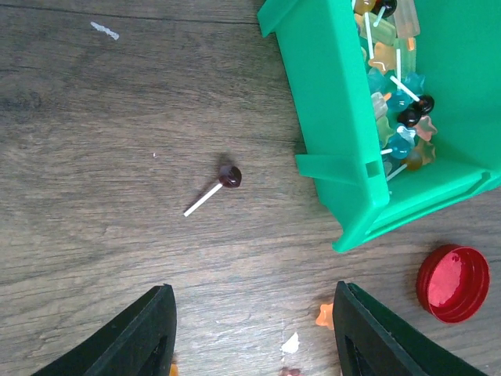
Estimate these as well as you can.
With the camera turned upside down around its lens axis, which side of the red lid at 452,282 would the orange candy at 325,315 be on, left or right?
right
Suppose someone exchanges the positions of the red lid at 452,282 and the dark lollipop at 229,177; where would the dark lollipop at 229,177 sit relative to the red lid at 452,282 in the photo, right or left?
right
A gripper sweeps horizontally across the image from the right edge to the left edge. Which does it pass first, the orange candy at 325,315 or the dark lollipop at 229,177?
the orange candy
